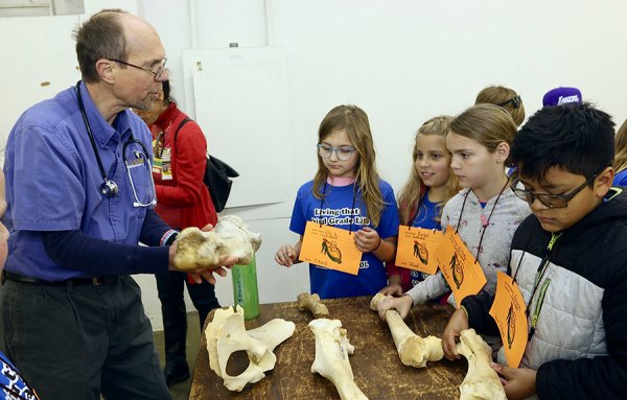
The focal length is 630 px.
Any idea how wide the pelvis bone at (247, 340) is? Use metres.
0.18 meters

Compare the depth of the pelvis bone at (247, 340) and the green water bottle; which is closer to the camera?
The pelvis bone

